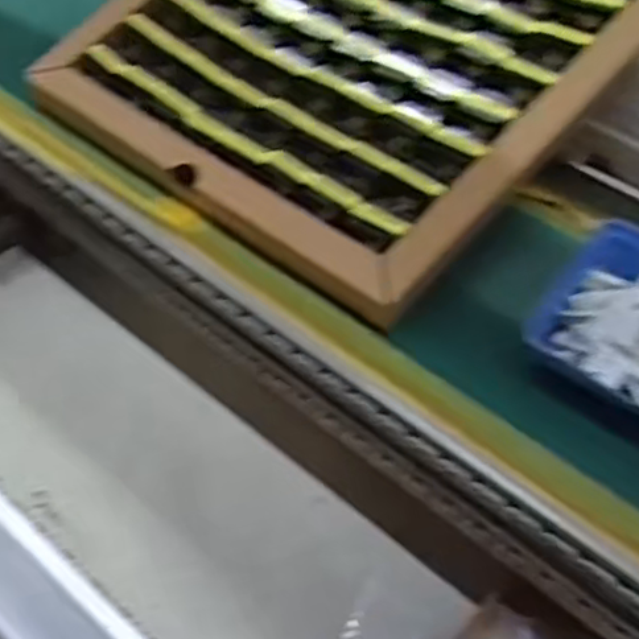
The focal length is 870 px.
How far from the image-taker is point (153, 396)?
54.9cm

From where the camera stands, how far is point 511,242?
53.3 centimetres

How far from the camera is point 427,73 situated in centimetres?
53.2

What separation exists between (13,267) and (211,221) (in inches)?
8.09

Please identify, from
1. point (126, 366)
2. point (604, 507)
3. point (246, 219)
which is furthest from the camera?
point (126, 366)

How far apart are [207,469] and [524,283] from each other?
0.217 m

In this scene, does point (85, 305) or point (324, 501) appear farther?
point (85, 305)

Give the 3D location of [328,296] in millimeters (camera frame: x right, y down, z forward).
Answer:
(3, -12, 467)

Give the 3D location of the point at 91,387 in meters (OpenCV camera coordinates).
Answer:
(-0.151, 0.045, 0.557)

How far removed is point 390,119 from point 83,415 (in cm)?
26.0

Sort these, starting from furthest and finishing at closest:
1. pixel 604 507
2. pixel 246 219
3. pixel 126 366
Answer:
pixel 126 366
pixel 246 219
pixel 604 507

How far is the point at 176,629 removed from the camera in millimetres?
453

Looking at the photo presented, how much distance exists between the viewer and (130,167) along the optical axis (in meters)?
0.521

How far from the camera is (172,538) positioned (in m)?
0.484

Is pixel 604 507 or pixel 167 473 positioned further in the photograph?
pixel 167 473

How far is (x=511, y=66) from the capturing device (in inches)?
20.54

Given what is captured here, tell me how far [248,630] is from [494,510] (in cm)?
14.4

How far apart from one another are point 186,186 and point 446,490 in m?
0.220

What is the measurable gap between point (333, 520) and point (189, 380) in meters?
0.128

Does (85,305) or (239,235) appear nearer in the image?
(239,235)

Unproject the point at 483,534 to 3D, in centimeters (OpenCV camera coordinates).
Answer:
(8.0, 10.7, 43.9)

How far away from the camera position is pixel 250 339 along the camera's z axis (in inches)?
19.14

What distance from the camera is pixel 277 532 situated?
0.491 m
